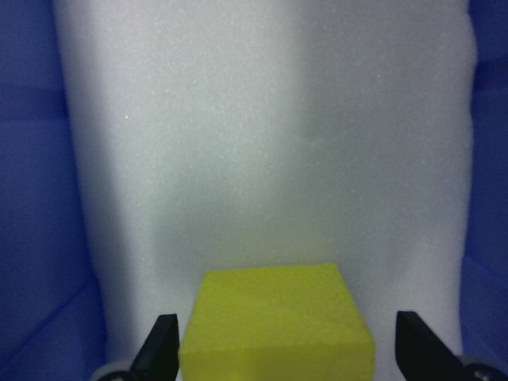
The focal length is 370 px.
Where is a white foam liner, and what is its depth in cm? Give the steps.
Pixel: (261, 135)
Edge pixels: (81, 190), (468, 190)
Span in pixels = 468 - 81 = 387 px
Physical span ~ 17.6 cm
Distance from the camera = focal length * physical span / span in pixels = 370 * 17.6 / 387 = 16.8 cm
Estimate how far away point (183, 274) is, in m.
0.175
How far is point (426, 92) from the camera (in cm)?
15.9
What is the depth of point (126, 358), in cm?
18.3
